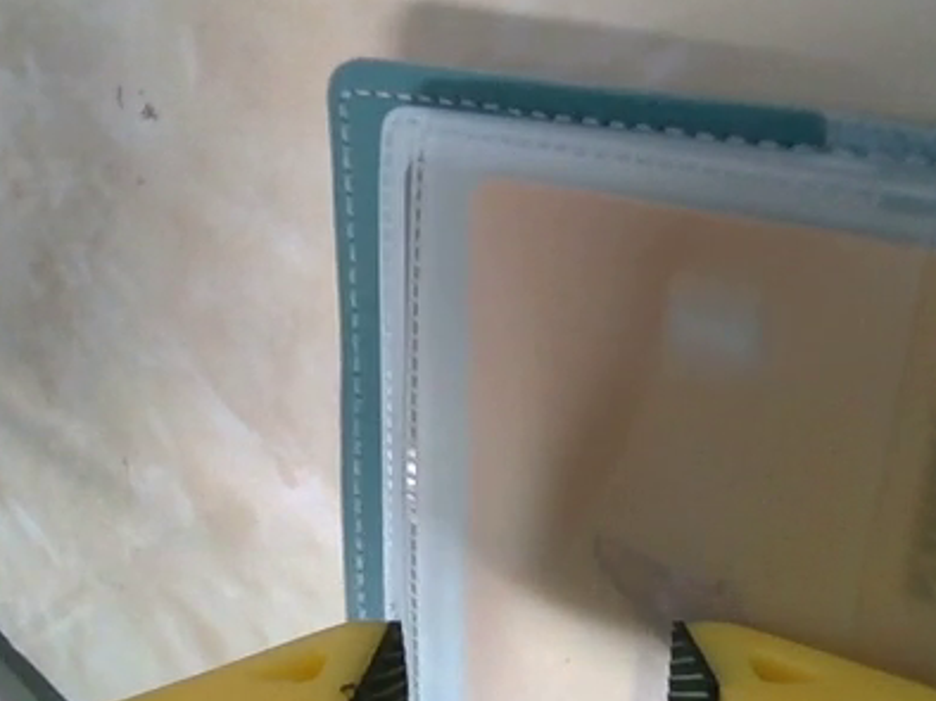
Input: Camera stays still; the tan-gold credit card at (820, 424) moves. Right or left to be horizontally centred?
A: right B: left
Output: B: left
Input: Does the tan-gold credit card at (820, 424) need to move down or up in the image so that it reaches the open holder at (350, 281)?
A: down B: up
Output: B: up
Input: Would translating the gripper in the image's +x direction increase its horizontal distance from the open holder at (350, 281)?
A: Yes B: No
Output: A: Yes
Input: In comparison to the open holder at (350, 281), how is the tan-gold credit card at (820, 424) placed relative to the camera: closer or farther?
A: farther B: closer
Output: B: closer
